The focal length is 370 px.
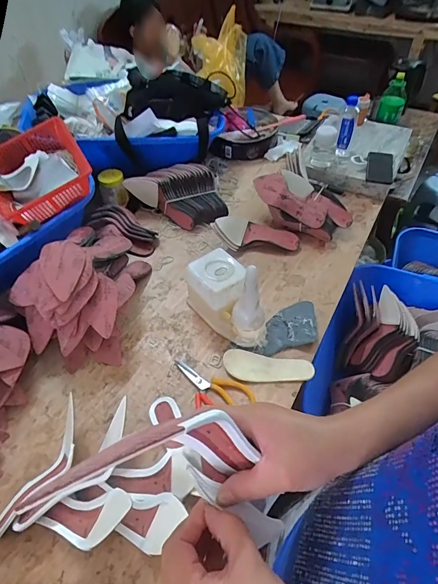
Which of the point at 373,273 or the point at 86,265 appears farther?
the point at 373,273

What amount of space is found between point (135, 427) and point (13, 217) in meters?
0.551

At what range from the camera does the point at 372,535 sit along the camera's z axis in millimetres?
239

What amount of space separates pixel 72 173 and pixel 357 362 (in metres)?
0.882

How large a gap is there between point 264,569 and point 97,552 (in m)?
0.445

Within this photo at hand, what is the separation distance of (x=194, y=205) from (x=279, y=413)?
0.861 metres

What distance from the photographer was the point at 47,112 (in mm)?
1213

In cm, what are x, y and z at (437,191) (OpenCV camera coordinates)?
(116.0, -53.3, 198.1)

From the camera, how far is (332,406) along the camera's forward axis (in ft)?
2.991

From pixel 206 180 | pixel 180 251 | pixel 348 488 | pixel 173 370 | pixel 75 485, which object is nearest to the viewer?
pixel 348 488

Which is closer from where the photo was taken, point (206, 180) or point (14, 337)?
point (14, 337)

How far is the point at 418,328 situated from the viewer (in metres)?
1.026

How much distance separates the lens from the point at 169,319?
2.846 ft

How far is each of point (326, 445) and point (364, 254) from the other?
5.068 ft

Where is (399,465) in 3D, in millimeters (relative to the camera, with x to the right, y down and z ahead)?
(117, 113, 238)

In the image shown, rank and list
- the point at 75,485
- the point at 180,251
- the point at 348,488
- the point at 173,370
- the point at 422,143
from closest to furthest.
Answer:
the point at 348,488, the point at 75,485, the point at 173,370, the point at 180,251, the point at 422,143

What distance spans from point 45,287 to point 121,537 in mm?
451

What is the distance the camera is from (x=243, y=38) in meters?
1.412

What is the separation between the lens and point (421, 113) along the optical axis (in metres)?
2.030

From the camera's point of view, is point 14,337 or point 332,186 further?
point 332,186

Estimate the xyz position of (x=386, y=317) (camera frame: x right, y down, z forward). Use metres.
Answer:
(0.475, 0.072, 1.052)

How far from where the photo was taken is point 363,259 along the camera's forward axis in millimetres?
1682

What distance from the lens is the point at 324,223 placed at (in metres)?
0.998
